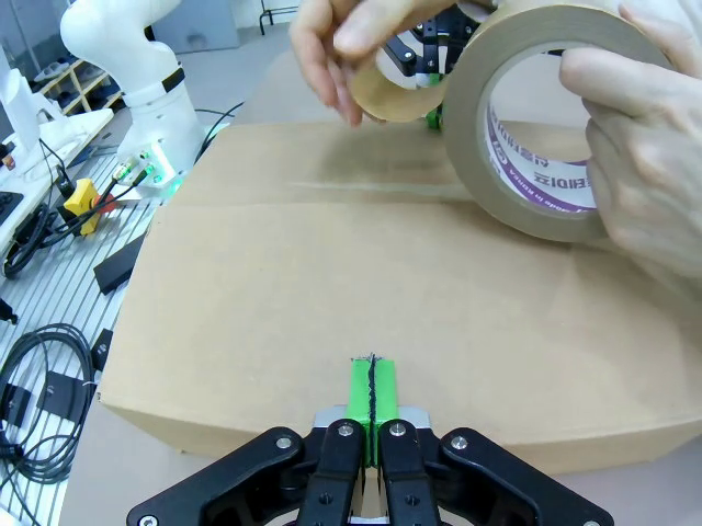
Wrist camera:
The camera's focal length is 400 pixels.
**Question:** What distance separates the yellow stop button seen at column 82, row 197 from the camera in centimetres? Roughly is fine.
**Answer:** 59

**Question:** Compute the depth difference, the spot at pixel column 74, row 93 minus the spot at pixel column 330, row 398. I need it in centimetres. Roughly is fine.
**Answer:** 205

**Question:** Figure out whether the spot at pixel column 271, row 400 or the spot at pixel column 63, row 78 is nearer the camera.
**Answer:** spot at pixel column 271, row 400

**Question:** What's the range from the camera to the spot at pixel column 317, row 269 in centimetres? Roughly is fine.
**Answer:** 20

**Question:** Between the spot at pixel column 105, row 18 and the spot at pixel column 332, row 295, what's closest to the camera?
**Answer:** spot at pixel column 332, row 295

